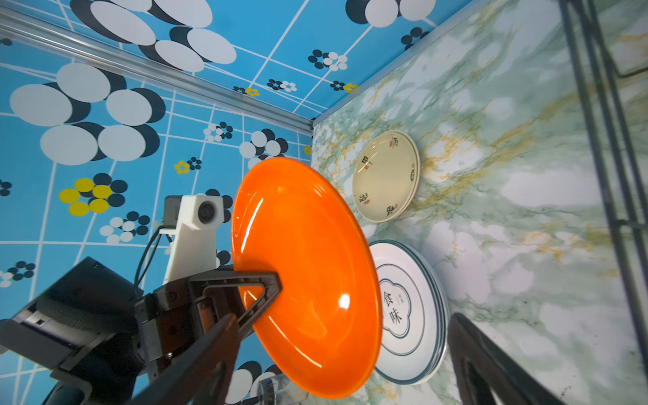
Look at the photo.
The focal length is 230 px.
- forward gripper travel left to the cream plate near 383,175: 318 millimetres
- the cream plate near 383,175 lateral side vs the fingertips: right
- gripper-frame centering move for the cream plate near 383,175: 81 millimetres to the right; 58 millimetres down
